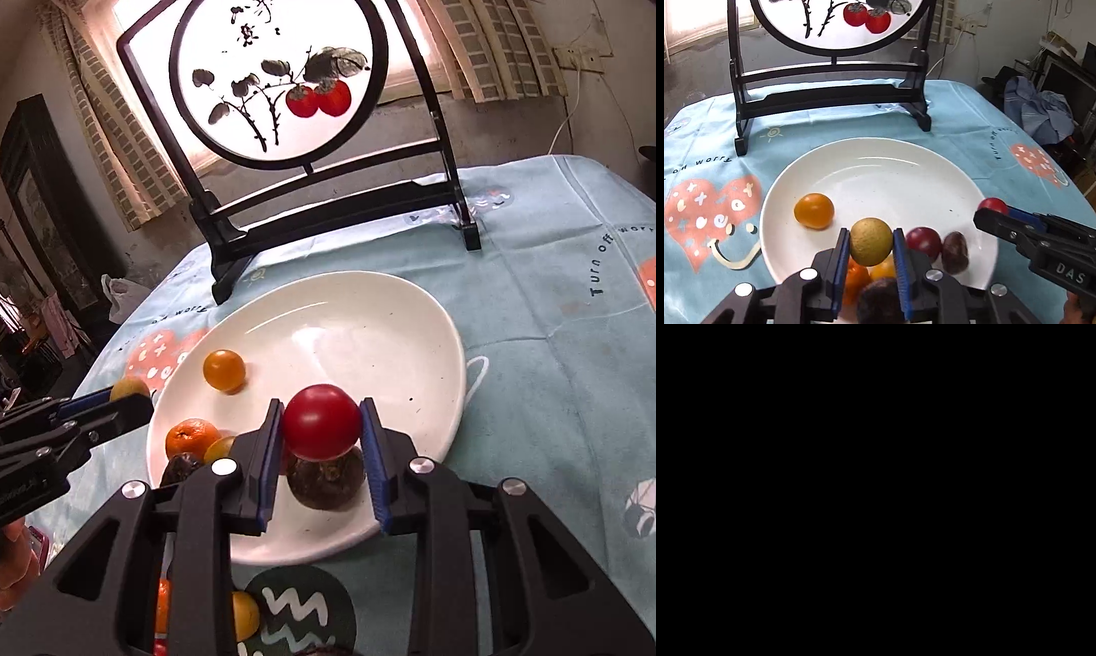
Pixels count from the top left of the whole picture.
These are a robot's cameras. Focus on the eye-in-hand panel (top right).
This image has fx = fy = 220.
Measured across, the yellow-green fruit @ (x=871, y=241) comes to 2.3 centimeters.
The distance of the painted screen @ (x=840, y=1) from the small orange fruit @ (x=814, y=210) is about 31.9 centimeters.
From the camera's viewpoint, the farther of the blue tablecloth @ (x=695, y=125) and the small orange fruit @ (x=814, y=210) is the blue tablecloth.
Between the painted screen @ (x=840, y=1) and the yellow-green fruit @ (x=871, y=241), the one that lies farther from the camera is the painted screen.
